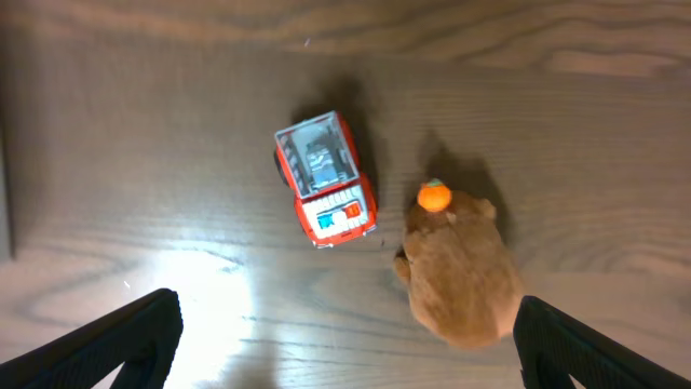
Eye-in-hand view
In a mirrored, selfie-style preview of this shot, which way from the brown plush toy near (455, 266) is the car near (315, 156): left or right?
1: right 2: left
1: right
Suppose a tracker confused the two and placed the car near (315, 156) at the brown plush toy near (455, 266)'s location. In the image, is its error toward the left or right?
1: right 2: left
1: right
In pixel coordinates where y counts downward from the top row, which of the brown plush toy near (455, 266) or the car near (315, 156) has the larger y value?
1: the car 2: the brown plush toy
2: the brown plush toy
